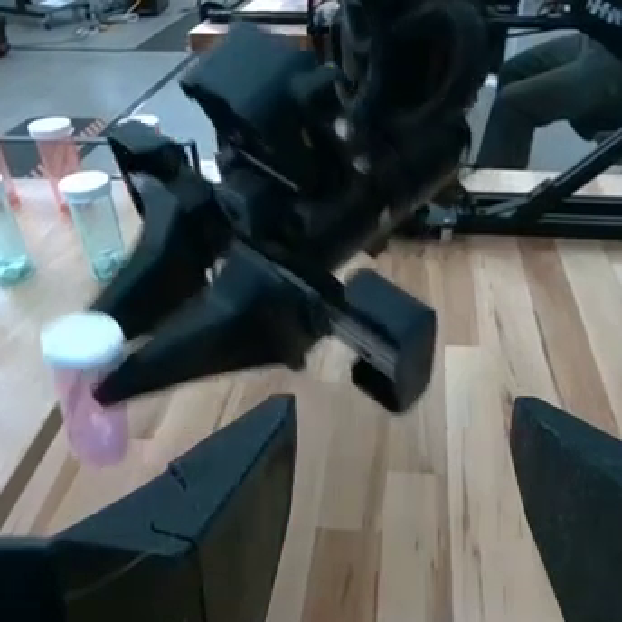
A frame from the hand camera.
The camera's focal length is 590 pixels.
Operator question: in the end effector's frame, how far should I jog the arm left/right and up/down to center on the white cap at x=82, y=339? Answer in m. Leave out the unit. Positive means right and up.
-0.110, -0.021

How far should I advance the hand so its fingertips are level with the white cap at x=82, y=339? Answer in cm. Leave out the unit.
9.5

